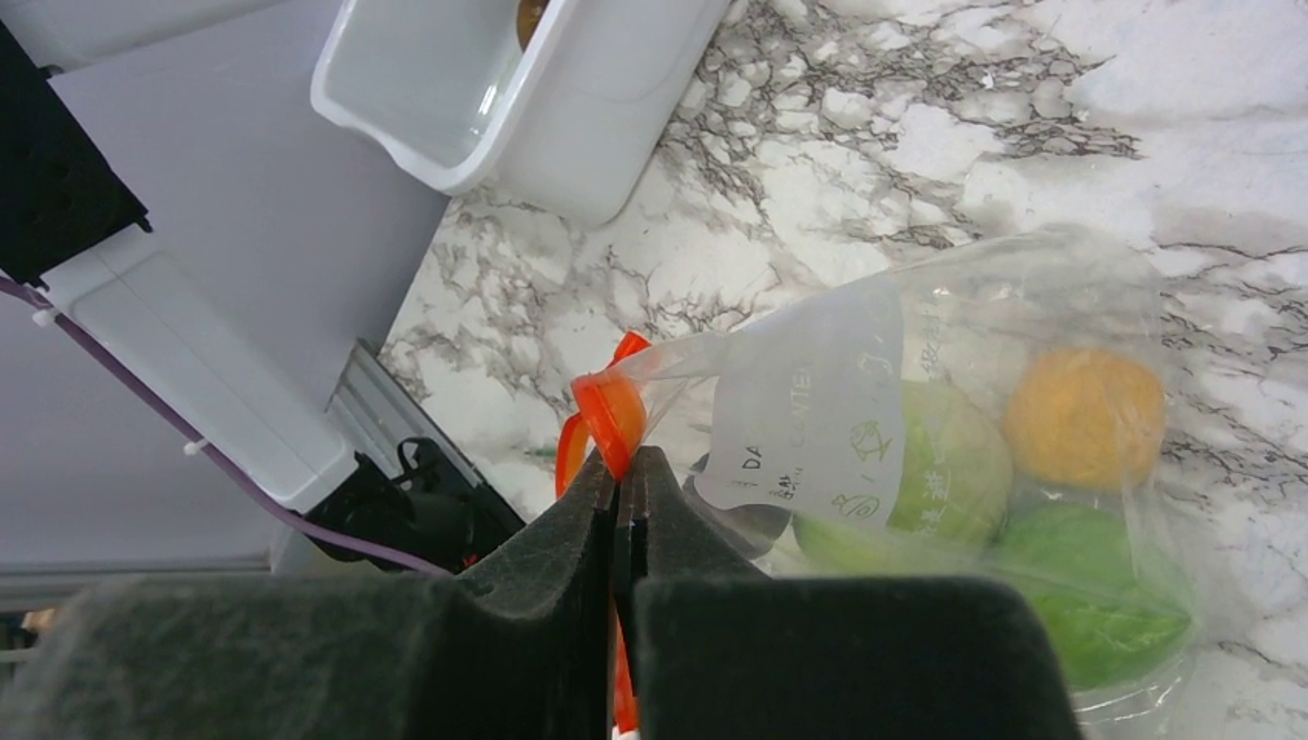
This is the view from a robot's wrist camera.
Is the orange ball located at (1088, 404)'s width under 20 cm?
Yep.
the depth at the orange ball located at (1088, 404)? Answer in centimetres.
28.2 cm.
